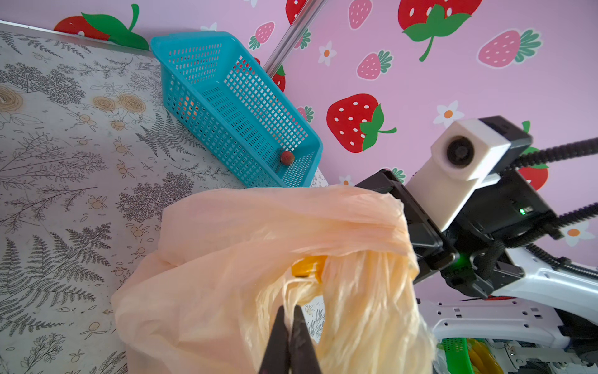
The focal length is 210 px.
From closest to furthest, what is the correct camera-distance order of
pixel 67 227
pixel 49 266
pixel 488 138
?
pixel 488 138, pixel 49 266, pixel 67 227

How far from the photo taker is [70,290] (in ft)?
0.767

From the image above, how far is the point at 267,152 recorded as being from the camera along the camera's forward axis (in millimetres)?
569

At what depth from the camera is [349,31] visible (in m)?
0.619

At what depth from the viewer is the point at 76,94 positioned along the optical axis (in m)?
0.322

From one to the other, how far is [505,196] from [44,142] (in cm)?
53.3

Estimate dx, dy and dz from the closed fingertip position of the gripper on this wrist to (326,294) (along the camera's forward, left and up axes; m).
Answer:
(0.011, -0.019, 0.005)

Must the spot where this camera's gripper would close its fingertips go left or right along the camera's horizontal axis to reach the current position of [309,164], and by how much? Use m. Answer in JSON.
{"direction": "right", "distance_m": 0.048}

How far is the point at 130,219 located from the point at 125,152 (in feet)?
0.355

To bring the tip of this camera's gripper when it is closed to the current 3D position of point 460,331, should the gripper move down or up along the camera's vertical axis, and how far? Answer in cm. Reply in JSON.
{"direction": "down", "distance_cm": 18.4}

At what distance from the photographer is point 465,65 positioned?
50.6 cm

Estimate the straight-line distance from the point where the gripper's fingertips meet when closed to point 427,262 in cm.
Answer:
14.7

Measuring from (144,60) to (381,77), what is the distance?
59.9 centimetres

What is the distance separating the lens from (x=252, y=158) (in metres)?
0.390

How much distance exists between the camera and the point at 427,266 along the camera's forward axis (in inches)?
7.02

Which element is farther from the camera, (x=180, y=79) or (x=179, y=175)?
(x=179, y=175)

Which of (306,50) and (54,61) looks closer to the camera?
(54,61)

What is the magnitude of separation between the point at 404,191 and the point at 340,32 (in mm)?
635

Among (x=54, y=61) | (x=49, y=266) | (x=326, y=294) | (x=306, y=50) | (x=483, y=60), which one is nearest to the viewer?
(x=326, y=294)

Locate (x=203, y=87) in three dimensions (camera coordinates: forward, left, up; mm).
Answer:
(510, 212, 249)

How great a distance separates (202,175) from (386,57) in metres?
0.579

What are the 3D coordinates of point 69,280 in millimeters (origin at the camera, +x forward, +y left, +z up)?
(236, 251, -89)

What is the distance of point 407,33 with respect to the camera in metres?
0.548

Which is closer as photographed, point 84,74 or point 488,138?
point 488,138

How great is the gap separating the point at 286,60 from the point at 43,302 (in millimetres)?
813

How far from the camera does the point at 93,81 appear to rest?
0.347 metres

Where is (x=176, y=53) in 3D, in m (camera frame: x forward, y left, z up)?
(0.383, 0.208, 0.246)
